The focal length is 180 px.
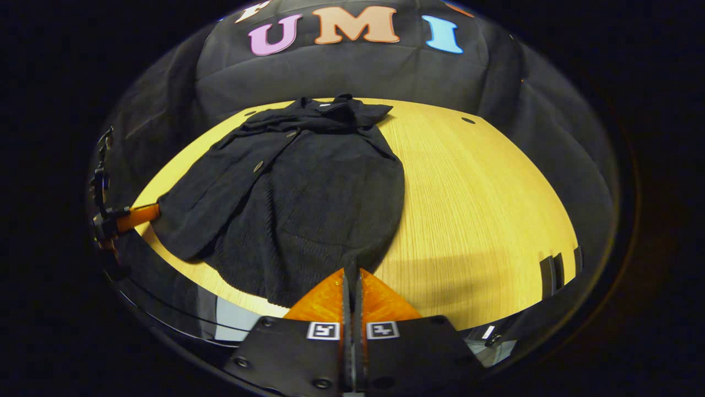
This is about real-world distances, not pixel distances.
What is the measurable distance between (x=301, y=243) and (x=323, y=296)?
87 mm

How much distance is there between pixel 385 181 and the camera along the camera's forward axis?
0.796 feet

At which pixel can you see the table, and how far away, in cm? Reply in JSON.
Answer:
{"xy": [474, 209], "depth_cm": 22.4}

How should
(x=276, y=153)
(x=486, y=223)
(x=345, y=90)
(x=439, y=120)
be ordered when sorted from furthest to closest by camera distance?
(x=345, y=90), (x=439, y=120), (x=276, y=153), (x=486, y=223)

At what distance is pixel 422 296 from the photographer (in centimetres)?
15.2

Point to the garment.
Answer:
[308, 198]

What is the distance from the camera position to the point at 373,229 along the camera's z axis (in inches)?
7.64

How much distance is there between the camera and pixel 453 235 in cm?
19.6

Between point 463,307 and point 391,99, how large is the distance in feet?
2.78

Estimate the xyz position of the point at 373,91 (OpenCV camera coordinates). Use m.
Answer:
(0.107, -0.615, 0.608)

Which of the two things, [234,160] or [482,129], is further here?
[482,129]

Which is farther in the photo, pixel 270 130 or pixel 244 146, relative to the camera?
pixel 270 130

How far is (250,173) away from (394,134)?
0.32 metres

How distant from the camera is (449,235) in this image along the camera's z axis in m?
0.20

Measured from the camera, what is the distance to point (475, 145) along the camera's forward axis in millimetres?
373

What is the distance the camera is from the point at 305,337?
0.191 feet

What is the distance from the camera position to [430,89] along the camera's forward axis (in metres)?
0.54

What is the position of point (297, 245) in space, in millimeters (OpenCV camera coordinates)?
(-53, 34, 178)

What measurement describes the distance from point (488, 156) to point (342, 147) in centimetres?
37.1
